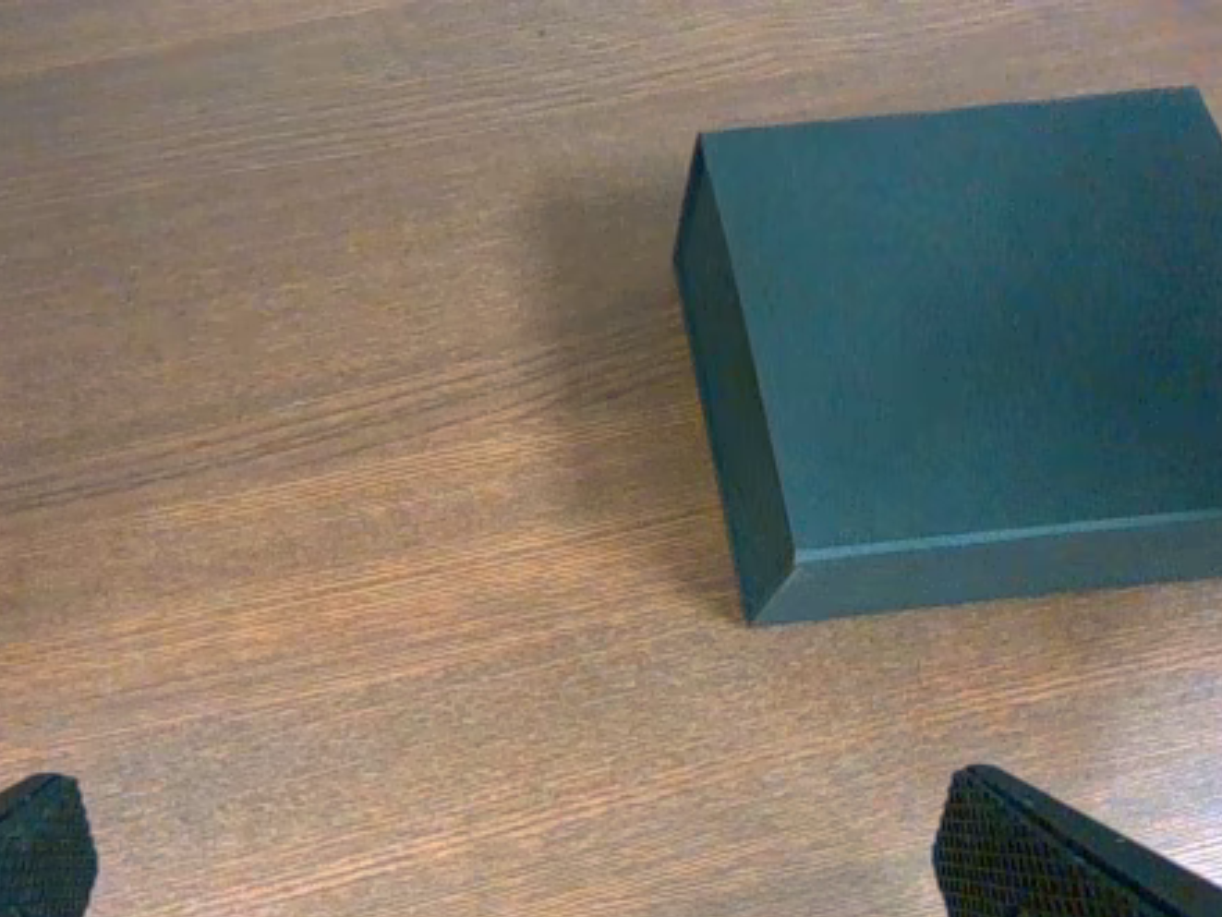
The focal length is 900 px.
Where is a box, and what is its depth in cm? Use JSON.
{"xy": [1032, 411], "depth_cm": 30.5}
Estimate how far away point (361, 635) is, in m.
0.367
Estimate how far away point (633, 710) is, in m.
0.353
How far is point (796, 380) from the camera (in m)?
0.311
